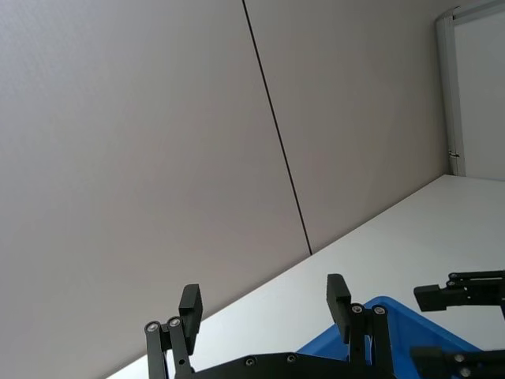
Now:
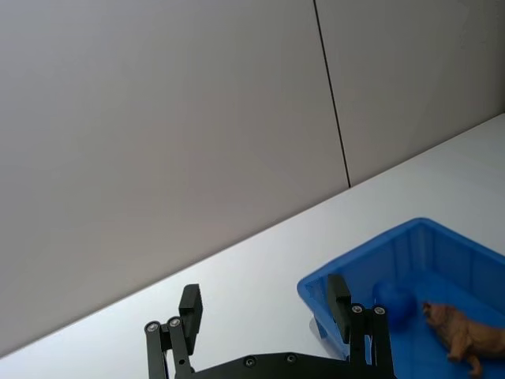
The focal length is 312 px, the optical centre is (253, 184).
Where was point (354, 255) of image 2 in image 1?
[319, 346]
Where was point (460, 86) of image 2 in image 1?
[403, 152]
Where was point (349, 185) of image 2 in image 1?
[311, 252]
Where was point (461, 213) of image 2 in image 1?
[420, 281]
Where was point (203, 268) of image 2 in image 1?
hidden
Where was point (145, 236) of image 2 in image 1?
[89, 330]
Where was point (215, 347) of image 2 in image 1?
out of view
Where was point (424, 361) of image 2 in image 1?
out of view
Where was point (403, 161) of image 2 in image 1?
[360, 224]
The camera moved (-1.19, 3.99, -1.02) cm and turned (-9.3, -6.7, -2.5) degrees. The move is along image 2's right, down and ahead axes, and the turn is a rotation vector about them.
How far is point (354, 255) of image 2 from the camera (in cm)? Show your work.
Same point in image 1: (319, 346)
Lens distortion: small
Without the rotation = (319, 346) rotated by (9.3, 6.7, 2.5) degrees = (346, 293)
Disparity in y = 293 − 255 = 38 px
Pixels from centre = 293 − 184 = 109 px
Depth = (focal length × move down − pixels from centre × move ahead) ÷ disparity = (312 × 3.99 − 109 × (-1.02)) ÷ 38 = (1244.88 − (-111.18)) ÷ 38 = 1356.06 ÷ 38 = 35.7 cm
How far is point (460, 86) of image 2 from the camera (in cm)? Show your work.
Same point in image 1: (403, 152)
Lens distortion: small
Without the rotation = (403, 152) rotated by (9.3, 6.7, 2.5) degrees = (459, 104)
Disparity in y = 104 − 86 = 18 px
Pixels from centre = 104 − 184 = -80 px
Depth = (focal length × move down − pixels from centre × move ahead) ÷ disparity = (312 × 3.99 − (-80) × (-1.02)) ÷ 18 = (1244.88 − 81.6) ÷ 18 = 1163.28 ÷ 18 = 64.6 cm
